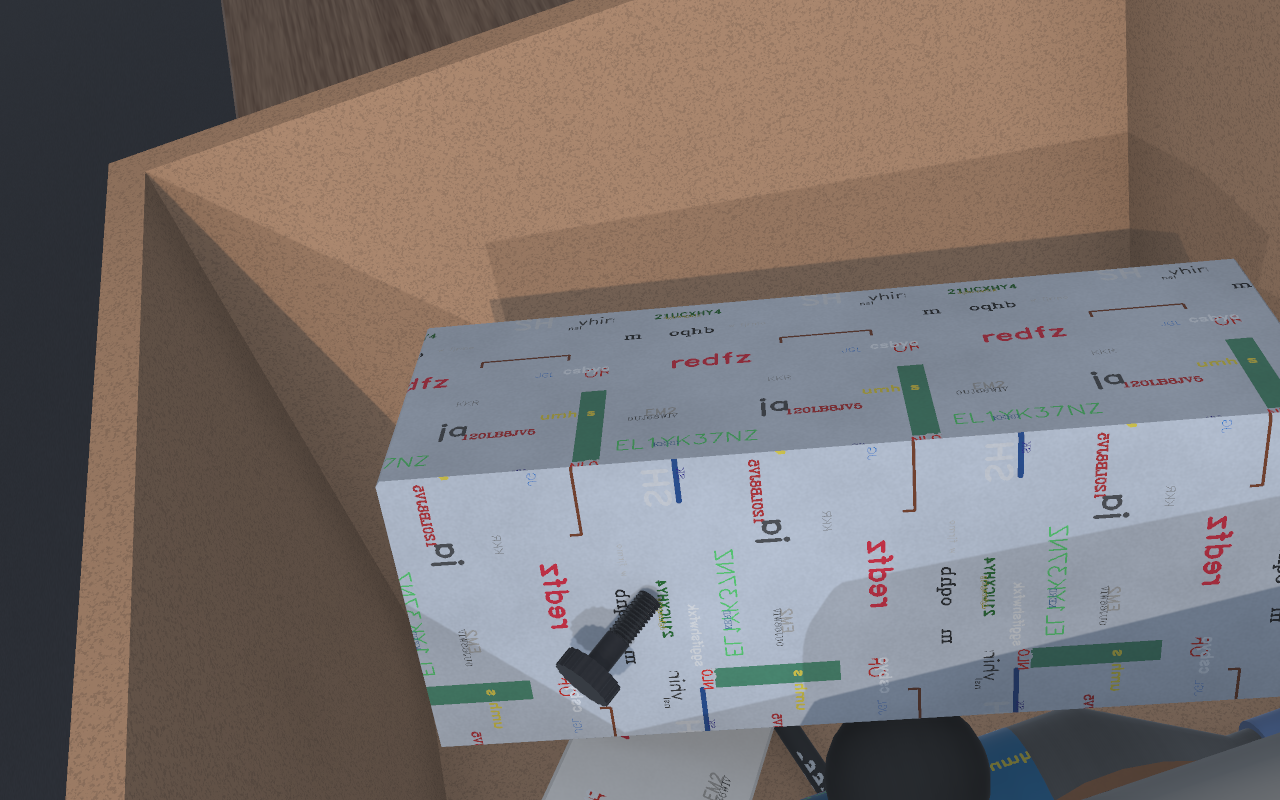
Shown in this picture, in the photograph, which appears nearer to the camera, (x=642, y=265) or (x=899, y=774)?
(x=899, y=774)

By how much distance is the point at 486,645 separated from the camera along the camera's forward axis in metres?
0.339

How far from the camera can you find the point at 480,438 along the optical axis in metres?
0.327

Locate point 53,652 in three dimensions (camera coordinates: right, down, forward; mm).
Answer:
(-675, 291, 1692)

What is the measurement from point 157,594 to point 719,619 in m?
0.121

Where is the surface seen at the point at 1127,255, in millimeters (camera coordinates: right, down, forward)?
(165, -49, 498)

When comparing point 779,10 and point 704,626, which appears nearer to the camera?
point 704,626

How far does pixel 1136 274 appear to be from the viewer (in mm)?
357

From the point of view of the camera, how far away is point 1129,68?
0.445m

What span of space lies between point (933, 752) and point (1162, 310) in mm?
115

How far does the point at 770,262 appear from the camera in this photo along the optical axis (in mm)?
464

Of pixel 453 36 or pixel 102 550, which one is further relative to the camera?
pixel 453 36

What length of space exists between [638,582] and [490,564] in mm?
33

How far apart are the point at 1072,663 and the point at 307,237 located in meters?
0.236

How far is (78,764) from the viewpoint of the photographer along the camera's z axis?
0.837 ft

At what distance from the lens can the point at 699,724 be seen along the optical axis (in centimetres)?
34.9

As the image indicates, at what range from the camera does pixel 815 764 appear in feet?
1.502
